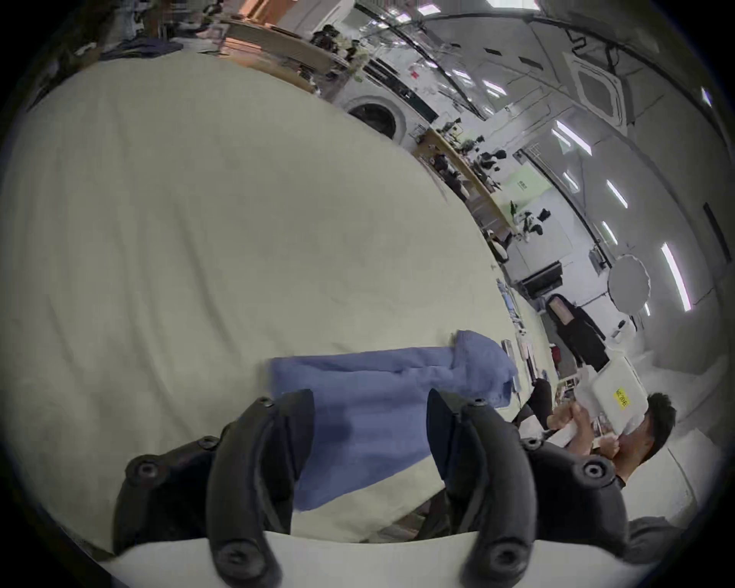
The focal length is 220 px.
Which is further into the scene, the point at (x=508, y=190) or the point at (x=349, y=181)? The point at (x=508, y=190)
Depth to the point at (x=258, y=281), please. 0.177 meters
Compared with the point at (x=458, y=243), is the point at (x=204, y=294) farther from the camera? No
